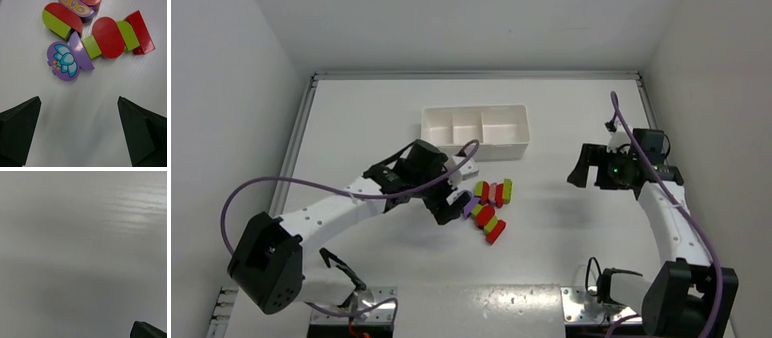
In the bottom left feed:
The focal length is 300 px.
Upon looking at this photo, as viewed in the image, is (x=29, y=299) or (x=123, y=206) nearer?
(x=123, y=206)

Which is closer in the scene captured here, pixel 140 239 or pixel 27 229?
pixel 140 239

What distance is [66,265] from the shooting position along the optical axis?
269 millimetres

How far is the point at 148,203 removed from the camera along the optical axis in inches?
9.90

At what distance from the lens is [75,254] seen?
0.267 m

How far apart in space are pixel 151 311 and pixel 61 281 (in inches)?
3.18

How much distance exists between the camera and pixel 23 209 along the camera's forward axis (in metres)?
0.275

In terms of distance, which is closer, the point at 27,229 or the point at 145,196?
the point at 145,196

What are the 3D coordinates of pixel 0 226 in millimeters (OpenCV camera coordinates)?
(-78, -27, 281)

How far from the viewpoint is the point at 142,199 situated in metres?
0.252

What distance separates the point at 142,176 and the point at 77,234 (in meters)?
0.069

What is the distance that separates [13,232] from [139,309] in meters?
0.132

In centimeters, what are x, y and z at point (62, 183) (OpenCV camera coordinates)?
(-1.8, -6.0, 26.5)

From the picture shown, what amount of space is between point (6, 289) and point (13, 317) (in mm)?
28

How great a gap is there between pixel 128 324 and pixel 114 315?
14 millimetres

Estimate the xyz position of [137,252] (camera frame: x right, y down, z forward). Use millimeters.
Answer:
(43, -1, 256)

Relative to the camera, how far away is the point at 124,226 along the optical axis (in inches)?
10.11

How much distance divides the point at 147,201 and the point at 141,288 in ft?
0.230

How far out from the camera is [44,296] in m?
0.276

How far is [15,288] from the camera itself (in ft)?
0.924

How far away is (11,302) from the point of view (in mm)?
284
